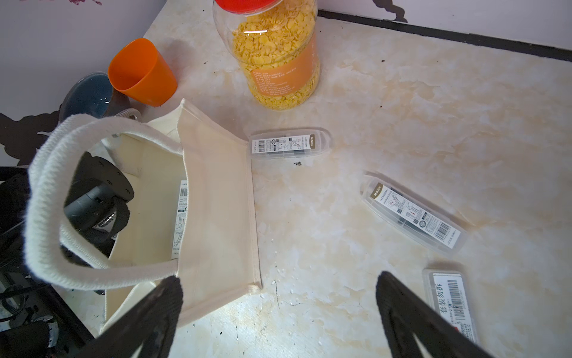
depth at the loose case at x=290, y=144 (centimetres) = 35
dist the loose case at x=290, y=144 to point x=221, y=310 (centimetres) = 27
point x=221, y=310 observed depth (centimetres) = 32
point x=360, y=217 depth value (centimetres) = 31
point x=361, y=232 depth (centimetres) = 30
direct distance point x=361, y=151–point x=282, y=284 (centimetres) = 23
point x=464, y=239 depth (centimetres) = 27
